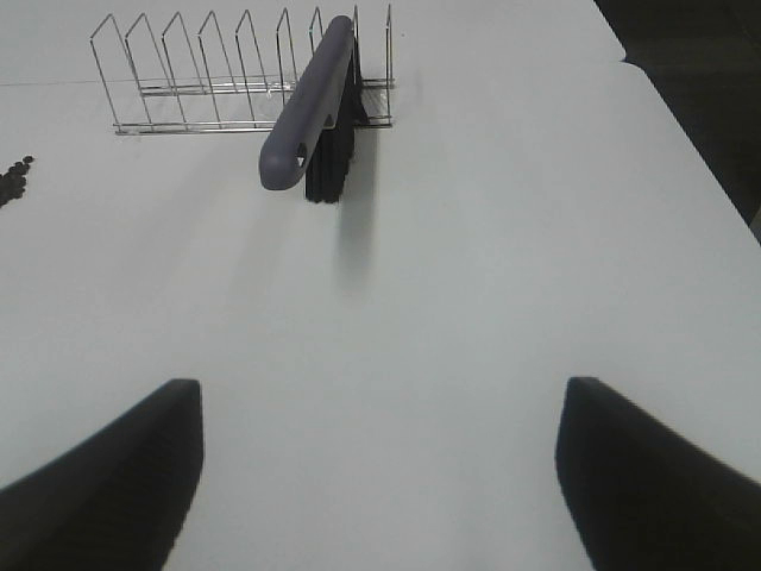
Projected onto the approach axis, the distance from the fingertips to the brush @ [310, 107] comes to 362 millimeters.
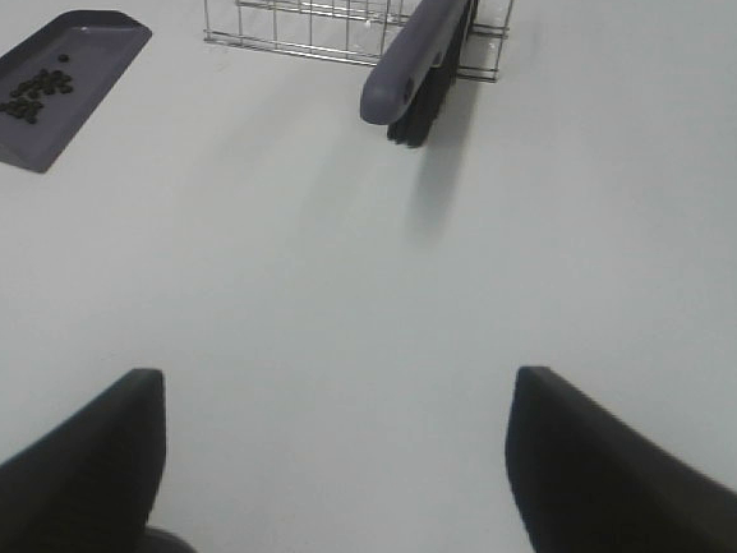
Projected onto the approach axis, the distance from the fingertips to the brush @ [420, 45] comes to 355 millimeters.
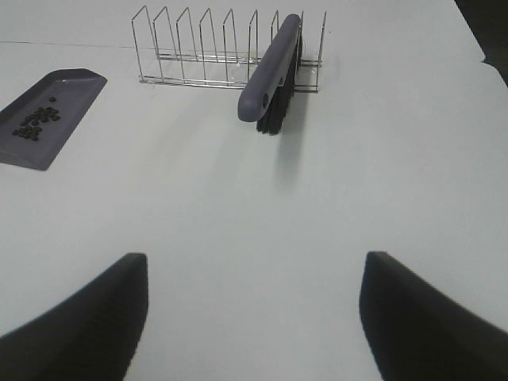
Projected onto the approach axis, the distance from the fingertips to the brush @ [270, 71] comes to 373 millimeters.
